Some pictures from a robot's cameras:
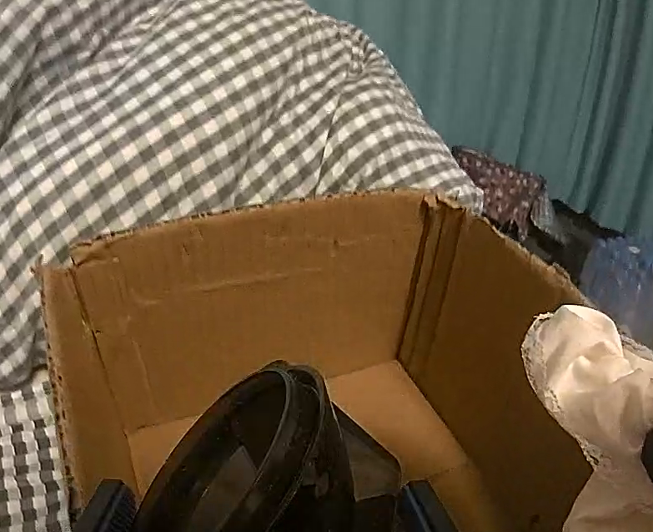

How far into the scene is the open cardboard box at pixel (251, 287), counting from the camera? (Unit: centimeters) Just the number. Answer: 28.6
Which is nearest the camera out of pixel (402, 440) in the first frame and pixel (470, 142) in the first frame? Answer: pixel (402, 440) in the first frame
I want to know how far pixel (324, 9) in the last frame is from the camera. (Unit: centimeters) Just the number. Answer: 128.6
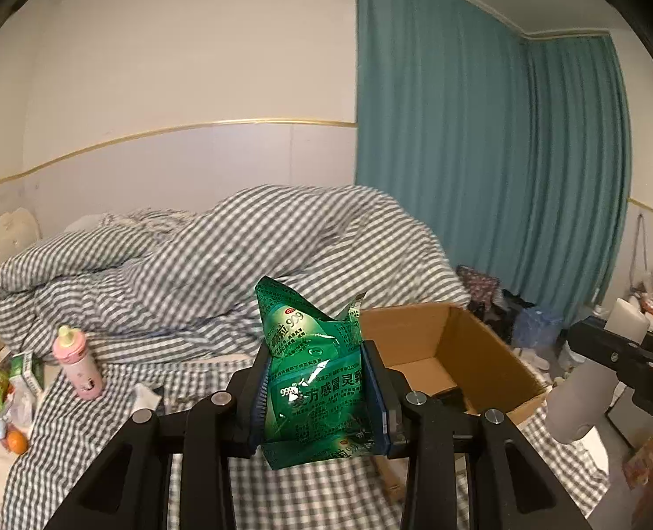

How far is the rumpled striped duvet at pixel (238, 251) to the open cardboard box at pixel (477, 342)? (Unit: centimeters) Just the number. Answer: 46.2
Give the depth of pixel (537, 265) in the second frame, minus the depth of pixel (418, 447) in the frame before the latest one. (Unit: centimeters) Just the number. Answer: 142.4
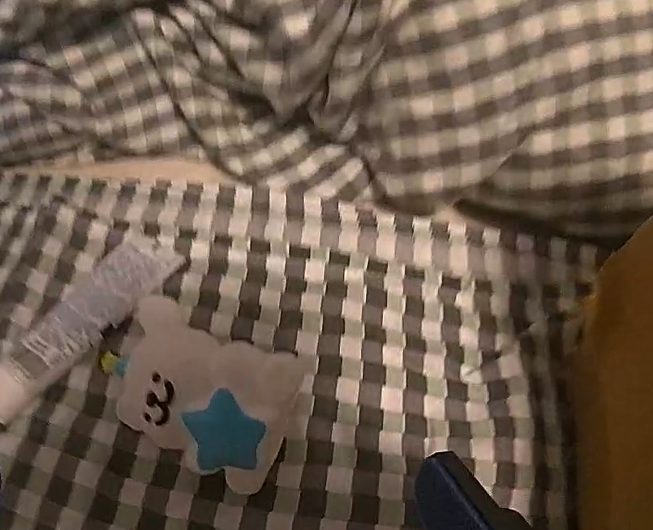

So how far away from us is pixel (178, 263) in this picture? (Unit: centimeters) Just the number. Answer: 22.9
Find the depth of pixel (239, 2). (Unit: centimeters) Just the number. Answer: 21.9
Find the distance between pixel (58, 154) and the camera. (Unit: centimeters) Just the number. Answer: 28.1
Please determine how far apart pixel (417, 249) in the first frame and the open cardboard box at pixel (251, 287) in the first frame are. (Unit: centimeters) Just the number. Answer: 10.9
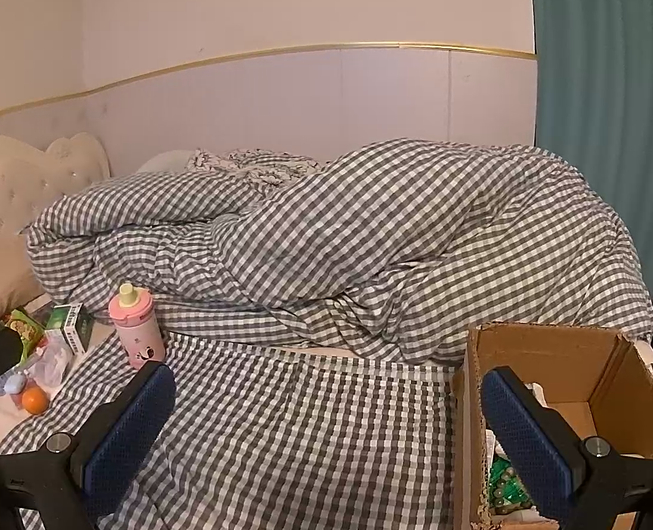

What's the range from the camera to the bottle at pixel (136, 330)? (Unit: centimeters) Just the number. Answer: 56.3
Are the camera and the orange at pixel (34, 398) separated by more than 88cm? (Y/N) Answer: N.
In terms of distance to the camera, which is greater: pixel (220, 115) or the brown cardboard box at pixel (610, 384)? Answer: pixel (220, 115)
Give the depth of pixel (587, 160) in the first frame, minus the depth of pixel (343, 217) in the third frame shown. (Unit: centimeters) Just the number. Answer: 173.3
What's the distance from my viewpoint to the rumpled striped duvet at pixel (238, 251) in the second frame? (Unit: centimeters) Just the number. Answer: 48.6
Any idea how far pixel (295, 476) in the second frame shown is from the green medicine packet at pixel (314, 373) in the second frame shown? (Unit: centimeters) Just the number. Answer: 33.4
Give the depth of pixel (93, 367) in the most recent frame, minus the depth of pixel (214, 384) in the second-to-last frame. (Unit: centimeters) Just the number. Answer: 43.6
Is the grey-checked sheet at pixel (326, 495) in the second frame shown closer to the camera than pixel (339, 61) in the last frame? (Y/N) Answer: Y.
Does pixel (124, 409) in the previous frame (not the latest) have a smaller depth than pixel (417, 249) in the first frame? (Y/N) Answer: Y.
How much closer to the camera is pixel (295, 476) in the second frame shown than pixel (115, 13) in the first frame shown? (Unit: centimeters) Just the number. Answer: 7.0
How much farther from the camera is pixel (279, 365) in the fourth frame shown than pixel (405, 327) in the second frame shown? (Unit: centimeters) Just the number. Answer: 13.3
